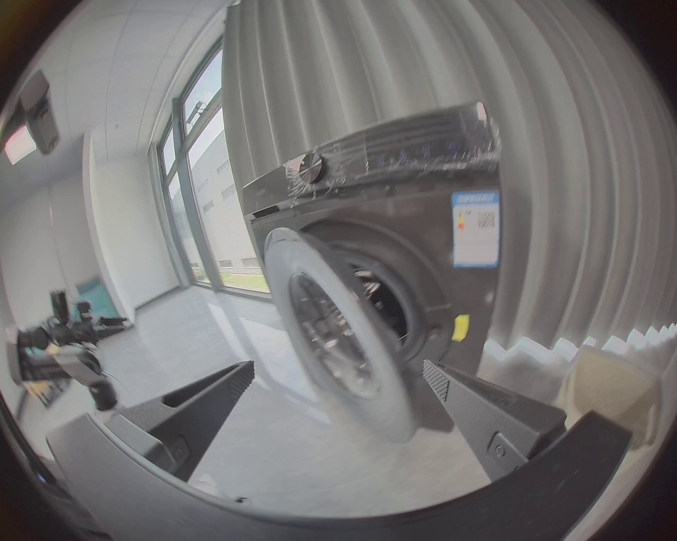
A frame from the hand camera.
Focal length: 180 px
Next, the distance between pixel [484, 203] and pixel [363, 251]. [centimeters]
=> I'd say 21.6 centimeters.
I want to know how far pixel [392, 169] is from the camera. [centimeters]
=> Roughly 24.3 centimeters.
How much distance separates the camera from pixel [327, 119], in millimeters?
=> It's roughly 664 millimeters from the lens.
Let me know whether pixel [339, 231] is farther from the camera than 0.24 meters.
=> Yes
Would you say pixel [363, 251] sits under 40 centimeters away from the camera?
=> Yes
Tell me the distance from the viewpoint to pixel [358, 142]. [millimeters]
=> Somewhere near 261 millimeters.
